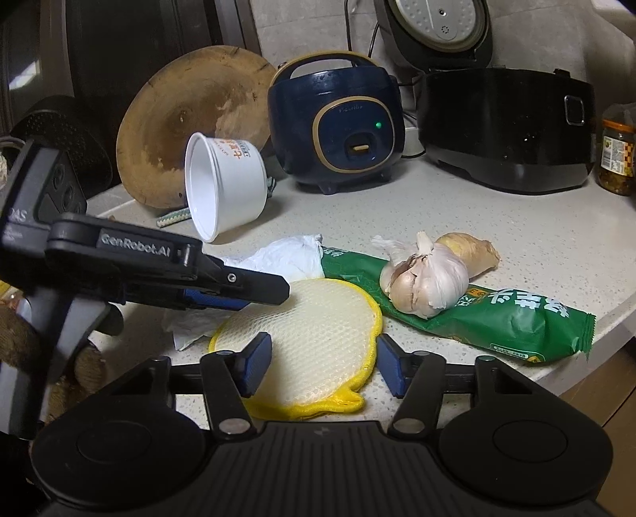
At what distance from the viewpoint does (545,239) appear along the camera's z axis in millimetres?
192

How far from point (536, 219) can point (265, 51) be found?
585 mm

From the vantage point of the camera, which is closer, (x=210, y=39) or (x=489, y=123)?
(x=489, y=123)

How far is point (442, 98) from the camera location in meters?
0.36

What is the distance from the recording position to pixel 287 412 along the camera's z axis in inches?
4.36

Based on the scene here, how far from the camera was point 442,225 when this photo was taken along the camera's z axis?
25.1 centimetres

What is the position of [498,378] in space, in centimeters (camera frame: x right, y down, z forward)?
(5.4, 3.5, 7.2)

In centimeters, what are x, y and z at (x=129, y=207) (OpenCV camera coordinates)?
(-45.8, -13.4, 57.5)

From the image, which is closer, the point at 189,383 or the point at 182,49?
the point at 189,383

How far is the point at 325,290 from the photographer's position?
17.4cm

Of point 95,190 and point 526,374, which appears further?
point 95,190

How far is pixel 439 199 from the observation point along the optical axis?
1.048 ft

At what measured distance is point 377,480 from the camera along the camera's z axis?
39 millimetres

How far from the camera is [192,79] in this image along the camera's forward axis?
46.2 cm

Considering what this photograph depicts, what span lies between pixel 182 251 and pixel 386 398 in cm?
11.6

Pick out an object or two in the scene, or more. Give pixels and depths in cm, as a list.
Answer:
- counter [457, 215]: 26.6 cm
- green wrapper [497, 322]: 12.6 cm
- navy cooker [338, 123]: 34.5 cm
- white cup [227, 187]: 28.7 cm
- round board [187, 123]: 48.5 cm

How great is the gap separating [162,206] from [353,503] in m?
0.61

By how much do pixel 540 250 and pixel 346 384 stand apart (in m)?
0.18
